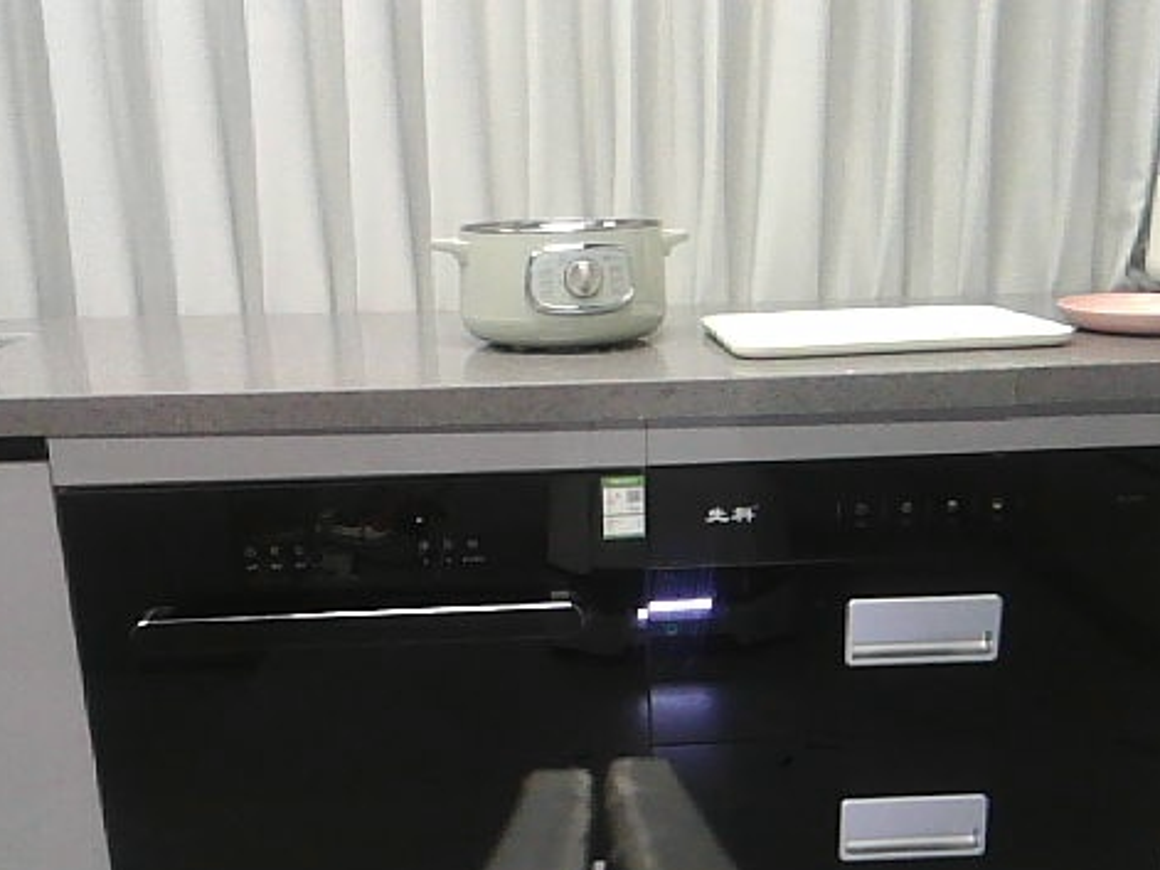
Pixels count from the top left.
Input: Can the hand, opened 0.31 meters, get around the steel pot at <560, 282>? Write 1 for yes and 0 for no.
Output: 1
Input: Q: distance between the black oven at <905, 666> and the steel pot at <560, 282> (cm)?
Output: 55.3 centimeters
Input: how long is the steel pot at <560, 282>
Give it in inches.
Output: 9.0 inches
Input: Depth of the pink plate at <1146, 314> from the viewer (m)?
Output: 1.338 meters
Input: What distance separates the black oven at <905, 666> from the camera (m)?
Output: 1.303 meters
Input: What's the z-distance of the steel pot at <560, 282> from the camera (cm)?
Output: 131.2 centimeters
